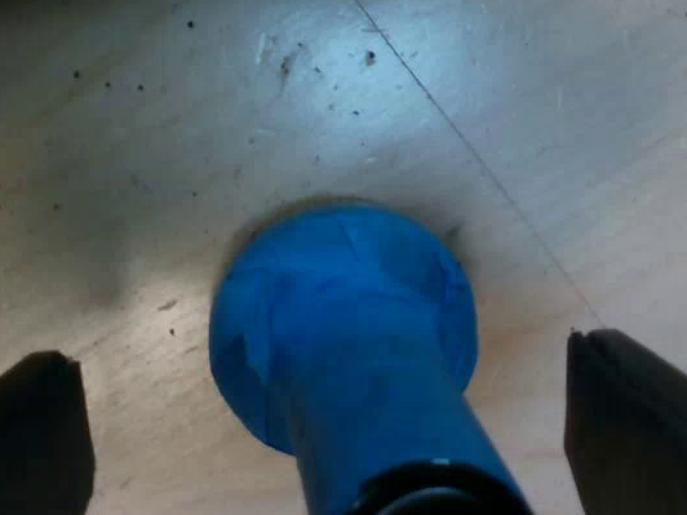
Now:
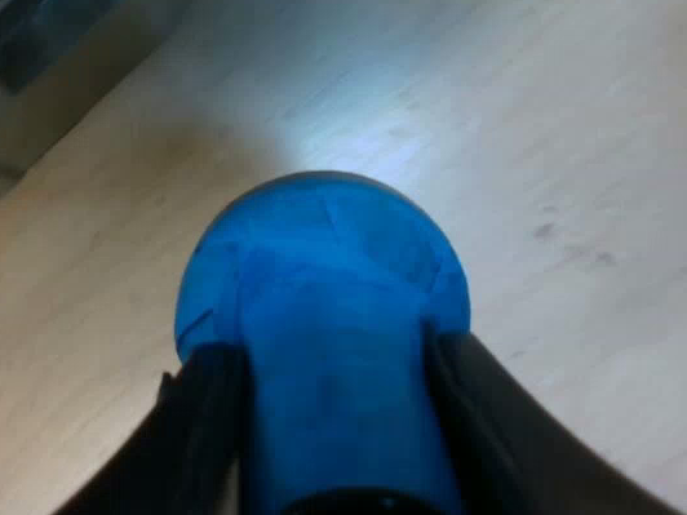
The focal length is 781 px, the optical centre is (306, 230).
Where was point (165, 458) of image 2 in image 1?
on the gripper
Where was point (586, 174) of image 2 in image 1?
out of view
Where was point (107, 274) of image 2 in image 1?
[101, 133]
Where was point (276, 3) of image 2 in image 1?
out of view
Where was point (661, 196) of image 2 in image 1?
out of view
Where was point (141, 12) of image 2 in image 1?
out of view
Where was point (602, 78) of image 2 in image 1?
out of view
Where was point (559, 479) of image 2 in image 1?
on the gripper
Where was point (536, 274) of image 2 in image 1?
out of view
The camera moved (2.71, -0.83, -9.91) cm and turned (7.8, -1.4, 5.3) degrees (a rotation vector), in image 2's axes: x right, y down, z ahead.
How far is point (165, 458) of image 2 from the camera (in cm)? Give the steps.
Same point in image 1: it moves with the camera, so can't triangulate
Estimated depth ≈ 8.4 cm
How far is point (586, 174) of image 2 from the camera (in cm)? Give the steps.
Same point in image 1: out of view, so can't triangulate
Estimated depth ≈ 25.4 cm
